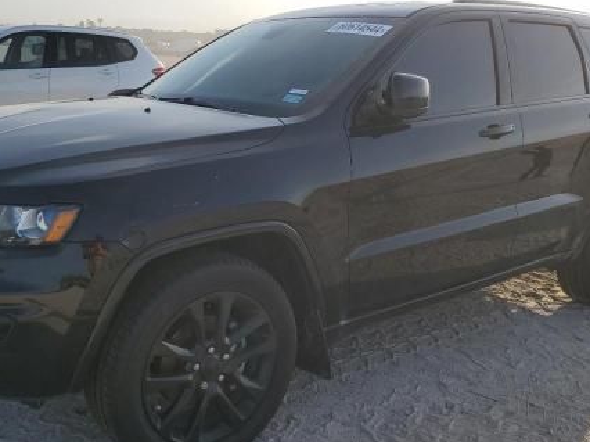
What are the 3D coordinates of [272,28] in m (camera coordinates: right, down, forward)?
(-0.12, -1.05, 4.12)

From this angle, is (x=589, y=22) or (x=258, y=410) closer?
(x=258, y=410)

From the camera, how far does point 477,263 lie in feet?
12.5

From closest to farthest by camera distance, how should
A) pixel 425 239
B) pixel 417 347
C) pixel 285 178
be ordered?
pixel 285 178 < pixel 425 239 < pixel 417 347

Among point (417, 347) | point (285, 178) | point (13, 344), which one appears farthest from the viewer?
point (417, 347)

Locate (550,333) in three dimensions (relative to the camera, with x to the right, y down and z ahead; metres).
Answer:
(1.50, 0.66, 4.49)

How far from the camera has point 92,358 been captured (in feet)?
8.63

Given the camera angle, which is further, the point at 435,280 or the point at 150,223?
the point at 435,280

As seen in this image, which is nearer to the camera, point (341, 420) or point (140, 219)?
point (140, 219)

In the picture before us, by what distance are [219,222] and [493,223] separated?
1642 millimetres

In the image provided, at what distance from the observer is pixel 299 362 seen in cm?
337

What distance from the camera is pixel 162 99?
3802 mm

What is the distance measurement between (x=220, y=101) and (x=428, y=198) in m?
1.07

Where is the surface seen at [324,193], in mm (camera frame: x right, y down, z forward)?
(121, -113, 3075)

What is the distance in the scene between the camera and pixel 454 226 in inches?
143

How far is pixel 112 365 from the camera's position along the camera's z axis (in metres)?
2.64

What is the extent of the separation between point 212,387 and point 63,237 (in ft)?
2.81

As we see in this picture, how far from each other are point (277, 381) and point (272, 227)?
66 cm

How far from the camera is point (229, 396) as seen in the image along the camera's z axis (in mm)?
3034

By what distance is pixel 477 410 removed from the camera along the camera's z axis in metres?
3.53

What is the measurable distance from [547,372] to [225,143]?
2201mm

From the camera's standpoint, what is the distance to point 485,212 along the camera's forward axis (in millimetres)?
3772

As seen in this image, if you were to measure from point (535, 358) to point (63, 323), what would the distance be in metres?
2.66
